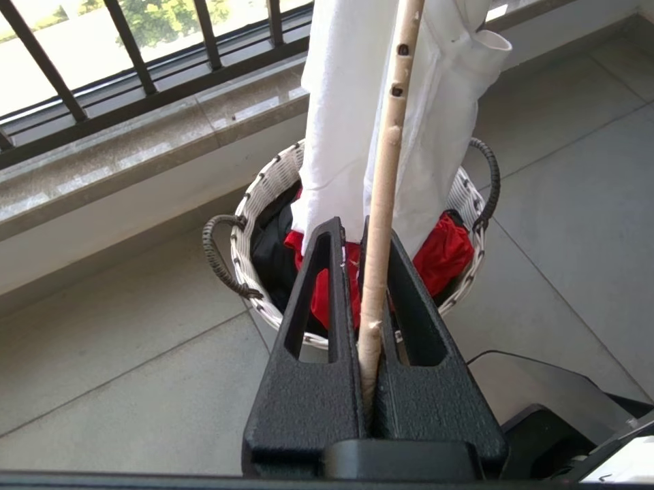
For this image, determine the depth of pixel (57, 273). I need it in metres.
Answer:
Roughly 0.950 metres from the viewpoint.
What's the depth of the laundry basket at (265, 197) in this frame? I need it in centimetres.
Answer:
I'd estimate 75.7 centimetres.
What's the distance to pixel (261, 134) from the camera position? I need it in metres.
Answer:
Approximately 0.933 metres.
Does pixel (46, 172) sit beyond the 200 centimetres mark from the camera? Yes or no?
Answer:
no
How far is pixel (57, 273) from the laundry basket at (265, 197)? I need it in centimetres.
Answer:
The distance is about 54.4 centimetres.
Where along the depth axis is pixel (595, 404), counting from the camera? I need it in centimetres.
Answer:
Pixel (595, 404) sits about 66.4 centimetres away.
